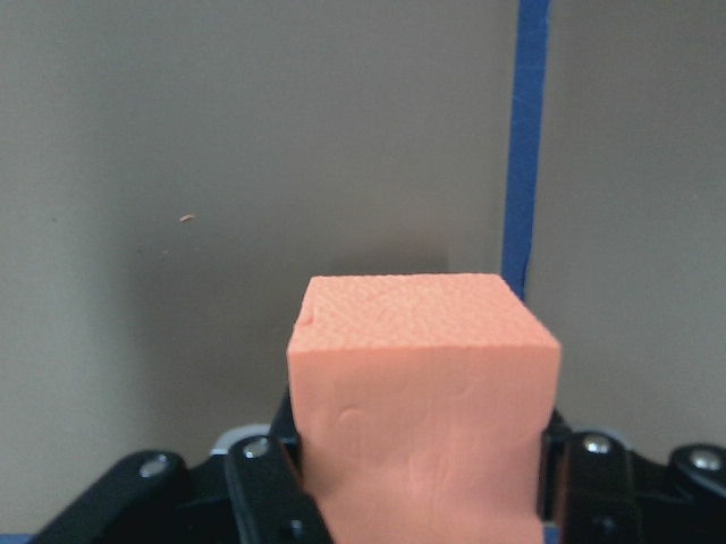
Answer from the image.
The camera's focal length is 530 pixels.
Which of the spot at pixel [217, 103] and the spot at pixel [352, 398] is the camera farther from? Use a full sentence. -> Ranking the spot at pixel [217, 103] and the spot at pixel [352, 398] by depth, the farther comes out as the spot at pixel [217, 103].
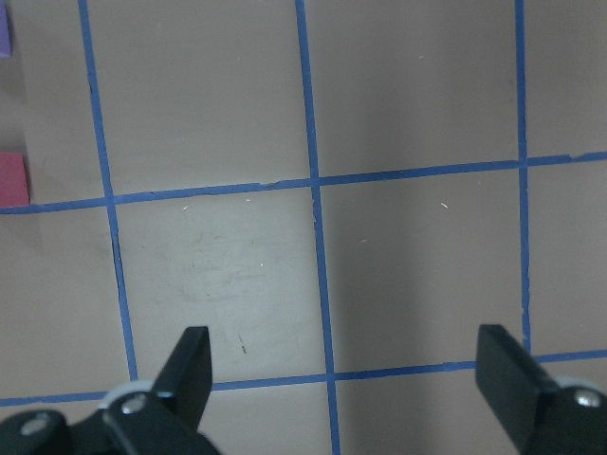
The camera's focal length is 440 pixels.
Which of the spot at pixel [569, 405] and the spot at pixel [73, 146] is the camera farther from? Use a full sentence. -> Ranking the spot at pixel [569, 405] and the spot at pixel [73, 146] by depth, the farther comes out as the spot at pixel [73, 146].
